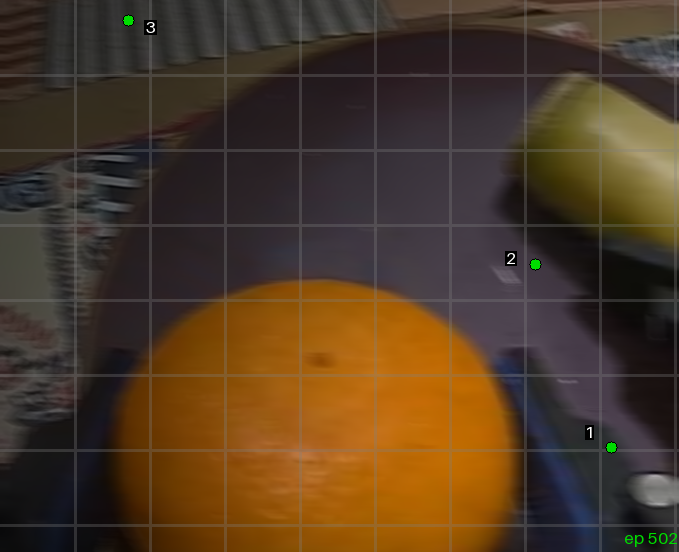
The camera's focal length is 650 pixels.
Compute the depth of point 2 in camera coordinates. 15.6cm
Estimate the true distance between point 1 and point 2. 7.5cm
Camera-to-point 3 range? 49.0cm
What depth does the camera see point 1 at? 8.7cm
